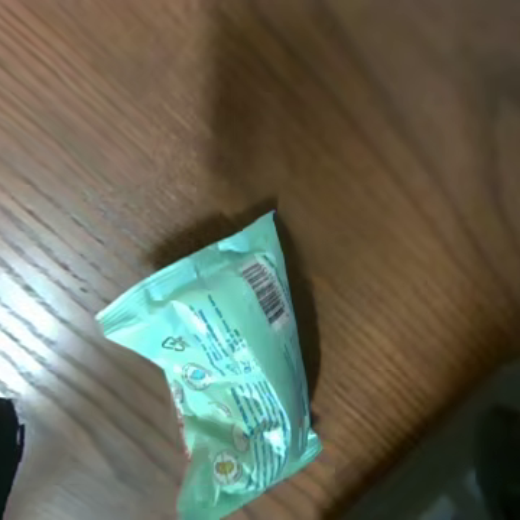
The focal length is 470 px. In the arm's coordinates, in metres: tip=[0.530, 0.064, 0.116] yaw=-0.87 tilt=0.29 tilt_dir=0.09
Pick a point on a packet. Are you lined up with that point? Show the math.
Packet: at (202, 318)
Spot straight below the gripper: (205, 300)
Error right in the image ≈ -0.001 m
Error up in the image ≈ -0.007 m
Image right, in the arm's axes = (cos(yaw), sin(yaw)) = (cos(-0.87), sin(-0.87)) = (0.645, -0.764)
Image up, in the arm's axes = (-sin(yaw), cos(yaw)) = (0.764, 0.645)
Move = error right · image right + error up · image up = -0.001 · (0.645, -0.764) + (-0.007) · (0.764, 0.645) = (-0.006, -0.004) m
New position = tip + move = (0.530, 0.064) + (-0.006, -0.004) = (0.524, 0.060) m
Length of the move = √((-0.006)² + (-0.004)²) = 0.007 m
Lined up (within 0.02 m)? 0.007 < 0.02, so yes
